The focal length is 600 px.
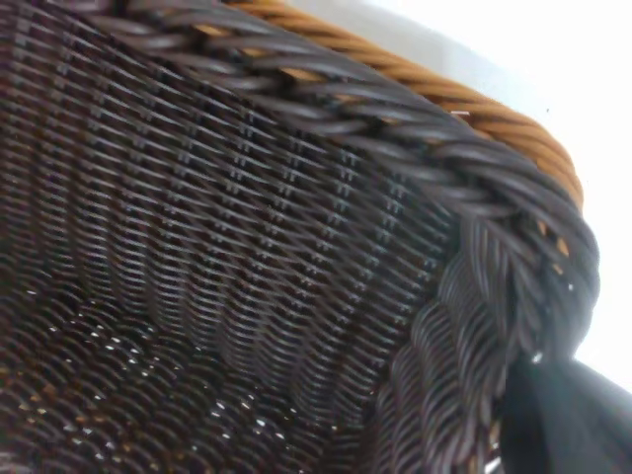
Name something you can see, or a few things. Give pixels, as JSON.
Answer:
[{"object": "black basket", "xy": [247, 247]}]

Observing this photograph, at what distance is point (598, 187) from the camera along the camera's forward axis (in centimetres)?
25.1

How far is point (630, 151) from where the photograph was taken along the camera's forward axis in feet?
0.796
